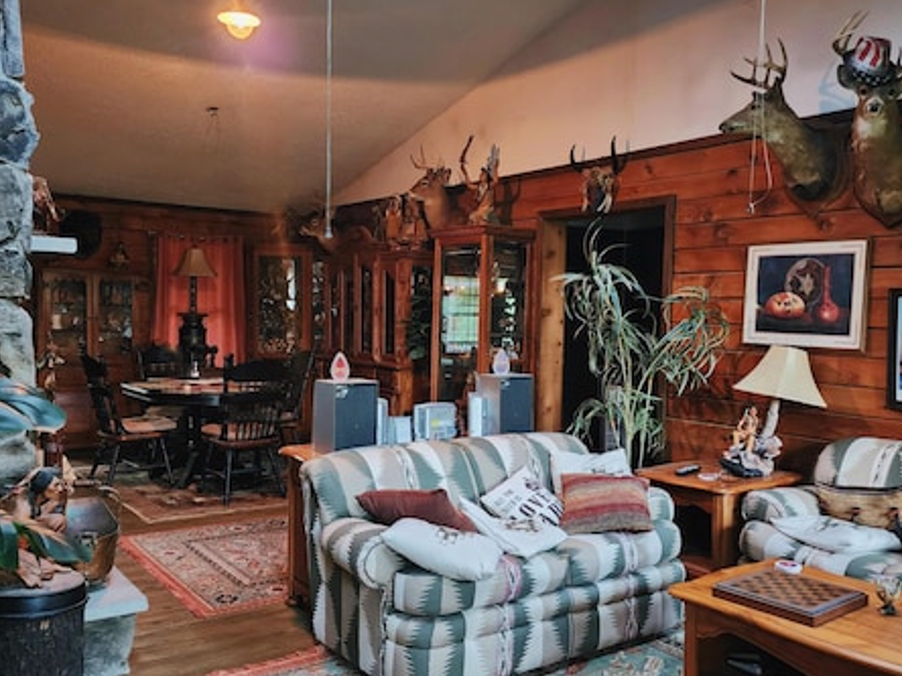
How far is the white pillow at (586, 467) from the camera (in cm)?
392.2
